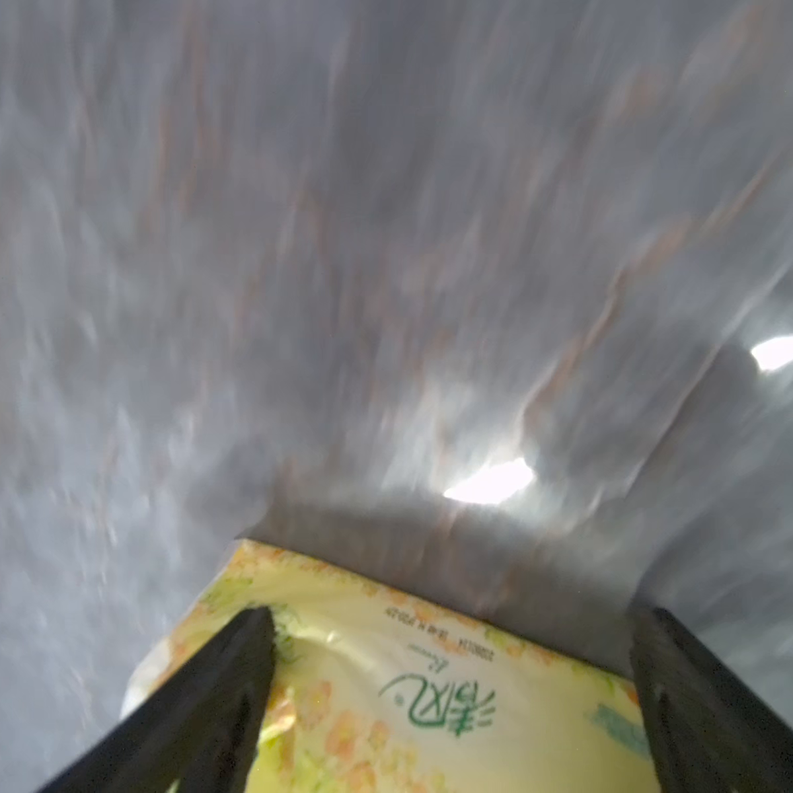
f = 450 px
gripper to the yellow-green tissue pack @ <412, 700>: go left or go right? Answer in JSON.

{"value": "left"}

